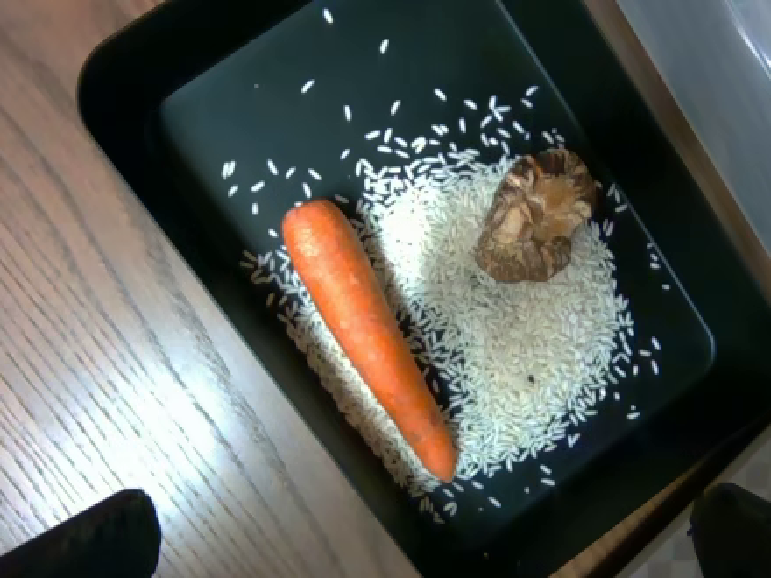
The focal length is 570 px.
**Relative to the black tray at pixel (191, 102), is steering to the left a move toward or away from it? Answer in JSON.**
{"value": "toward"}

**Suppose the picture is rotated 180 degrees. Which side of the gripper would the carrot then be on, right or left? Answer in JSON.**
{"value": "right"}

